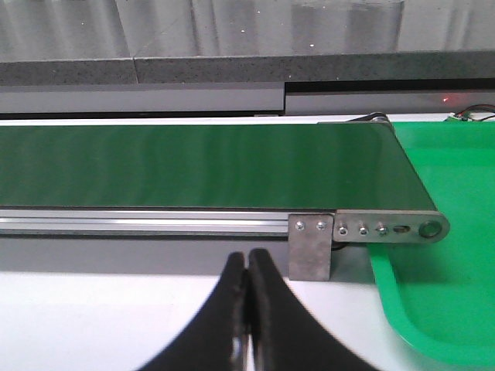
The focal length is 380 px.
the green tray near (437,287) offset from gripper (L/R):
right 5.7 inches
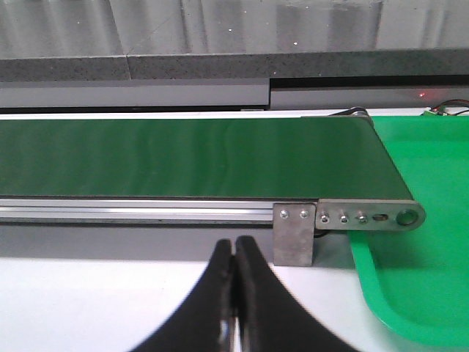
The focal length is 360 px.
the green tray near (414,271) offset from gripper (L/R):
right 5.8 inches
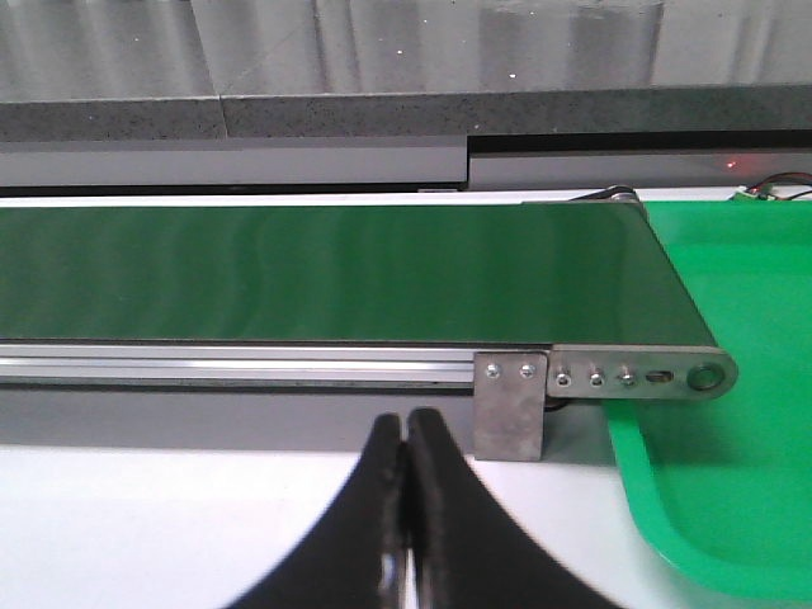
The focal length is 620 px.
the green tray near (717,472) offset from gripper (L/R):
right 5.8 inches
